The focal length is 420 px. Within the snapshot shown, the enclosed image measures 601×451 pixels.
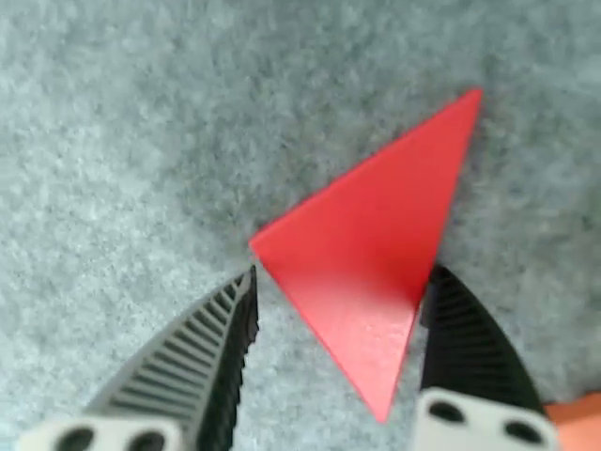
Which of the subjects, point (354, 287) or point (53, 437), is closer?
point (53, 437)

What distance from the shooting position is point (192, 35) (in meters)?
0.10

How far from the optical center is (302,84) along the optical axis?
10.7 centimetres

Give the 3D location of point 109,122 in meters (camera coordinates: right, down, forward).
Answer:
(-0.051, -0.029, 0.113)

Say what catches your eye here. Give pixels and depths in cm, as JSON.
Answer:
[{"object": "grey carpet", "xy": [123, 123], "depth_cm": 11.3}]

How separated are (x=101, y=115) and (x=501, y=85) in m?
0.10

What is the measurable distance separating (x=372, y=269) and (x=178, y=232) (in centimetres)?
5.6

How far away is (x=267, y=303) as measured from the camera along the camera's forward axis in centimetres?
12.9

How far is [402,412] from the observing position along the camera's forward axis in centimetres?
13.9

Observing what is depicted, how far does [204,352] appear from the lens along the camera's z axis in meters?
0.09

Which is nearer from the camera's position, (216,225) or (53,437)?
(53,437)

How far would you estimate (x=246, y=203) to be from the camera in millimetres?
119

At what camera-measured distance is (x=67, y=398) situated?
145 mm

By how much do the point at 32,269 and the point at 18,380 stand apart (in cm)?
4.4

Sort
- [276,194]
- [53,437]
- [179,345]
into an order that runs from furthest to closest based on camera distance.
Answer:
1. [276,194]
2. [179,345]
3. [53,437]

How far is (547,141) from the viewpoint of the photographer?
0.353 feet

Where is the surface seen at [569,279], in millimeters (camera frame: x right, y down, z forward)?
(76, 13, 119)

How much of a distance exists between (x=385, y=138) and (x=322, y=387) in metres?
0.08
